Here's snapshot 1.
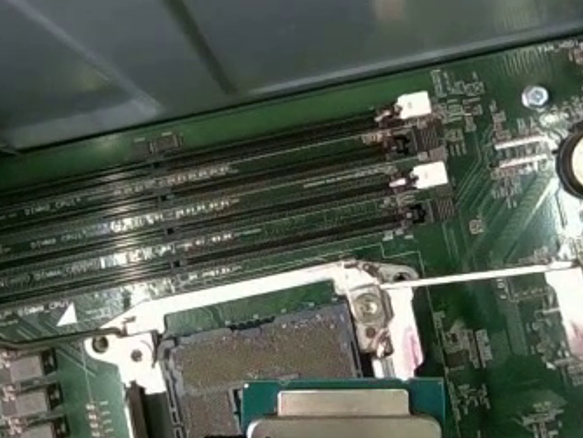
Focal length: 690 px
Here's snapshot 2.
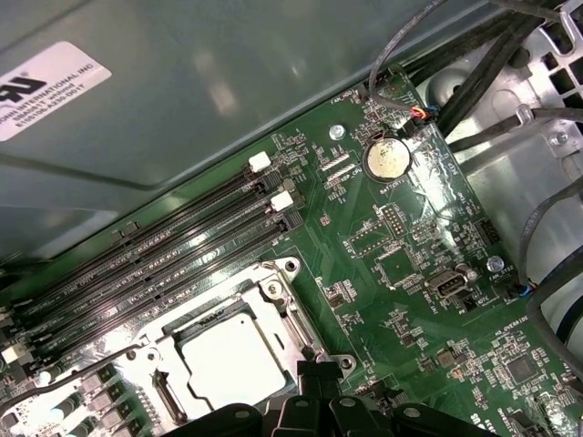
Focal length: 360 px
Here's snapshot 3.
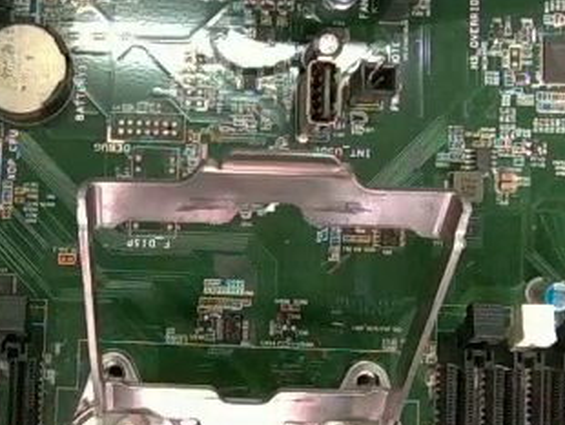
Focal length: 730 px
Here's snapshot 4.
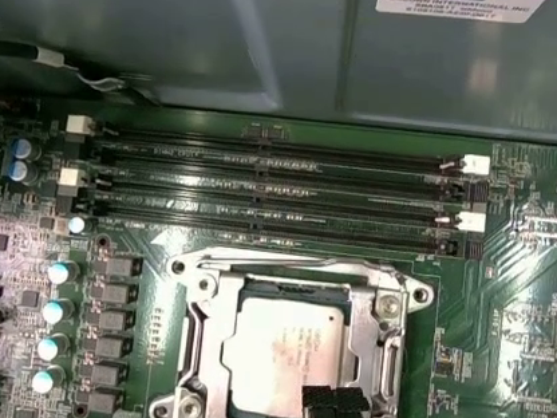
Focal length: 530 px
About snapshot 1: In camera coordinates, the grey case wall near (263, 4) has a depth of 13.1 cm.
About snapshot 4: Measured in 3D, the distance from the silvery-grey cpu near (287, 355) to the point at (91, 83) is 12.3 cm.
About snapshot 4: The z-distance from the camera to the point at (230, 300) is 20.1 cm.
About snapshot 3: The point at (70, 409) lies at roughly 15.2 cm from the camera.
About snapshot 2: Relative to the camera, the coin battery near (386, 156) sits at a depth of 17.2 cm.
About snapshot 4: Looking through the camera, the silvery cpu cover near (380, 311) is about 19.7 cm away.
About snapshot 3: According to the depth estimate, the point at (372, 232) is 16.6 cm from the camera.
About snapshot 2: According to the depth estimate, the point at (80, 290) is 18.3 cm from the camera.
